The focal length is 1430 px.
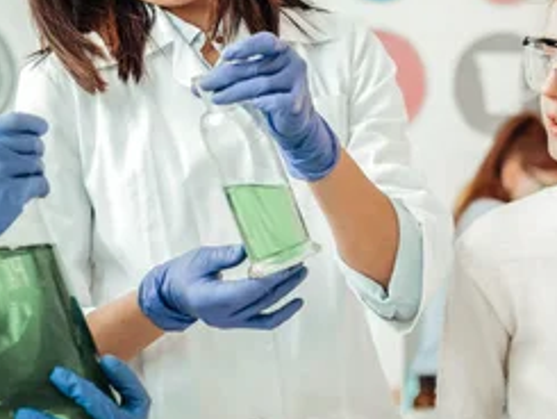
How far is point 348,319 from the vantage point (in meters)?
1.55

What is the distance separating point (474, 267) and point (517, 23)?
9.47ft

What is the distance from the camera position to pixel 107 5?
154 cm

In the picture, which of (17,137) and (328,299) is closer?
(17,137)

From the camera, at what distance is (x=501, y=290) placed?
4.40 ft

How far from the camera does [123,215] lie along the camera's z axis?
1.48 metres

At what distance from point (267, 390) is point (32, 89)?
1.31 feet

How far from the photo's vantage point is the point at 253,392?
150cm

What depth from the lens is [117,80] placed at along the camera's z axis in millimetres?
1517

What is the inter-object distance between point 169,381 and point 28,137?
48 cm

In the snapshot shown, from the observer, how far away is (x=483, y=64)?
4.09 metres

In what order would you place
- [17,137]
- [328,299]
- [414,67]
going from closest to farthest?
[17,137] → [328,299] → [414,67]

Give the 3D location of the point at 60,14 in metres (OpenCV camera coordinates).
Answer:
(-0.23, -0.21, 1.51)

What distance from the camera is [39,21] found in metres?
1.51

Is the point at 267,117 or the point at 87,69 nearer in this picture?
the point at 267,117

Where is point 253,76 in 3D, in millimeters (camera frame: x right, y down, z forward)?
(-20, -107, 1147)

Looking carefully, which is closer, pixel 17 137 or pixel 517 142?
pixel 17 137

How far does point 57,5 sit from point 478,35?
2718mm

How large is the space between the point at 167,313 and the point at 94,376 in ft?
0.95

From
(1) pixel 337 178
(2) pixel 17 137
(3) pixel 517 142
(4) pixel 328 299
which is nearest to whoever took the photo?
(2) pixel 17 137

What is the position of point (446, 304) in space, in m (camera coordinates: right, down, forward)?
(0.16, 0.09, 1.34)

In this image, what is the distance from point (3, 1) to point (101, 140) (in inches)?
90.2

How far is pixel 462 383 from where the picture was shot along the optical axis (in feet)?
4.27
